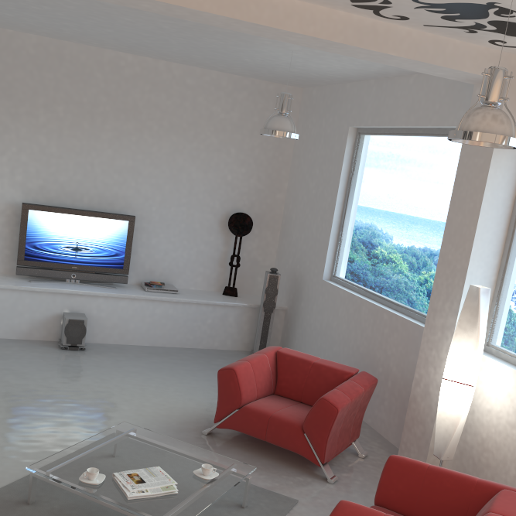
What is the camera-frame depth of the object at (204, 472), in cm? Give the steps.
Edges: (196, 476), (212, 465)
Physical size parallel to the image plane ≈ 13.2 cm
Size in the image = √((212 − 196)² + (476 − 465)²) = 19 px
Focal length ≈ 690 px
Depth = focal length × physical size ÷ size in the image = 690 × 13.2 ÷ 19 = 479.4 cm
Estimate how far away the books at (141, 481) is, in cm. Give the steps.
Edges: (119, 486), (173, 479)
Physical size parallel to the image plane ≈ 35.6 cm
Size in the image = √((173 − 119)² + (486 − 479)²) = 54 px
Depth = focal length × physical size ÷ size in the image = 690 × 35.6 ÷ 54 = 454.9 cm
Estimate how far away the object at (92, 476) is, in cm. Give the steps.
Edges: (79, 477), (105, 477)
Physical size parallel to the image plane ≈ 16.9 cm
Size in the image = 105 − 79 = 26 px
Depth = focal length × physical size ÷ size in the image = 690 × 16.9 ÷ 26 = 448.5 cm
